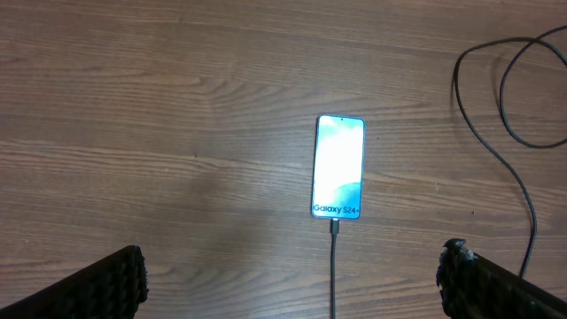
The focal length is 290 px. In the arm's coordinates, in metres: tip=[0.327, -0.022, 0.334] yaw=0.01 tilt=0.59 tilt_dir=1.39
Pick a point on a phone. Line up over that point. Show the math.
Phone: at (339, 144)
Spot straight below the gripper: (255, 209)
Error right in the image ≈ 0.128 m
Error up in the image ≈ 0.101 m
Image right, in the arm's axes = (cos(yaw), sin(yaw)) = (cos(0.01), sin(0.01)) = (1.000, 0.010)
Image up, in the arm's axes = (-sin(yaw), cos(yaw)) = (-0.010, 1.000)
Move = error right × image right + error up × image up = 0.128 × (1.000, 0.010) + 0.101 × (-0.010, 1.000) = (0.127, 0.102) m
Goal = tip + move = (0.327, -0.022) + (0.127, 0.102) = (0.454, 0.080) m
Length of the move = √(0.127² + 0.102²) = 0.163 m
Lined up already (within 0.02 m)? 0.163 ≥ 0.02, so no
